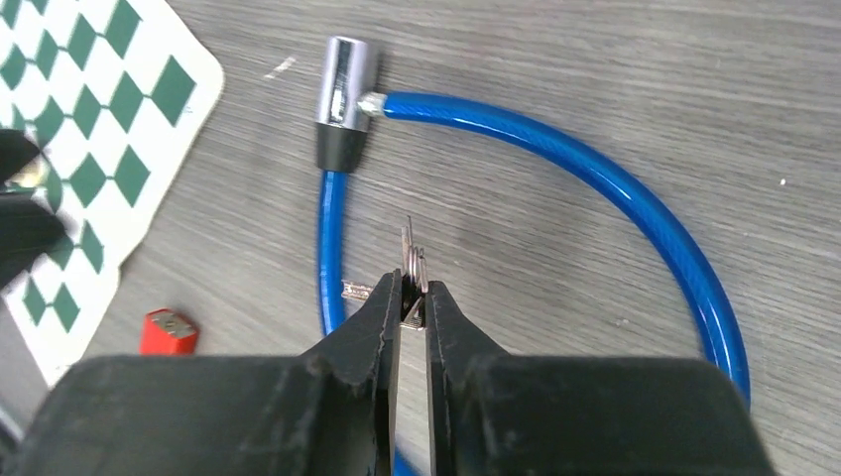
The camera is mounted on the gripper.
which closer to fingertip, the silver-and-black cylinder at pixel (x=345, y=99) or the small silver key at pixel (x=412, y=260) small silver key
